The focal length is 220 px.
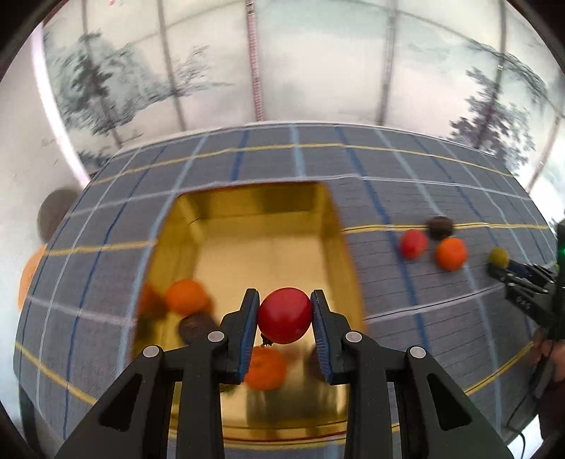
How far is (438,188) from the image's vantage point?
0.305m

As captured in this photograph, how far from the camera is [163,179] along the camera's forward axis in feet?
1.127

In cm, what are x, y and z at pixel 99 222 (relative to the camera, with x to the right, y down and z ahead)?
(-32.9, -2.9, 28.4)

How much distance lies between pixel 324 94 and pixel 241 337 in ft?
2.787

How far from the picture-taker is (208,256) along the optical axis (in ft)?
0.761

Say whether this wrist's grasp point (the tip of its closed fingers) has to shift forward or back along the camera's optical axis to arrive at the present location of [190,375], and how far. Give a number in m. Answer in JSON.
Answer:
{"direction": "back", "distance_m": 0.076}

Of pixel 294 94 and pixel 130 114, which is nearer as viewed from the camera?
pixel 294 94

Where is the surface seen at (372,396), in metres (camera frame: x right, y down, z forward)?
(0.026, 0.046, 0.047)

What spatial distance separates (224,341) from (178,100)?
3.782ft

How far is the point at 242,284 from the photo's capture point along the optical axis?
210 mm

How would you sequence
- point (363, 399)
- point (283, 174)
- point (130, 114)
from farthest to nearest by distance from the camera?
1. point (130, 114)
2. point (283, 174)
3. point (363, 399)

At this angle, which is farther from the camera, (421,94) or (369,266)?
(421,94)

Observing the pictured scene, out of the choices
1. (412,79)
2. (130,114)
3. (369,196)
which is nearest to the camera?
(369,196)

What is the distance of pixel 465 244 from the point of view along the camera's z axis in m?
0.229

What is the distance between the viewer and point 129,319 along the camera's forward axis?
183mm

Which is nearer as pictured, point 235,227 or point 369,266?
point 369,266

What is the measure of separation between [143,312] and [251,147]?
0.345 metres

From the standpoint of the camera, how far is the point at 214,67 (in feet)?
2.102

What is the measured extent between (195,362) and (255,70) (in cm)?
85.0

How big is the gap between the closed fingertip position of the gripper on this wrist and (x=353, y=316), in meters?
0.065

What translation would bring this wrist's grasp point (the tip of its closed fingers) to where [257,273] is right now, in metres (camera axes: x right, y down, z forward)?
(-0.026, 0.001, 0.088)

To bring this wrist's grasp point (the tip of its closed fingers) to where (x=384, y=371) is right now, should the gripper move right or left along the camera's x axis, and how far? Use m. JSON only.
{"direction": "right", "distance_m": 0.033}

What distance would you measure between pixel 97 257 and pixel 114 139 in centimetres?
120.8

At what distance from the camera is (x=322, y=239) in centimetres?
24.1

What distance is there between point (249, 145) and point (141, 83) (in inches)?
37.26

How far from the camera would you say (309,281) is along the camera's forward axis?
0.690 ft

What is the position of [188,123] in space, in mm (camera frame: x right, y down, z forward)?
(-483, -588, 916)
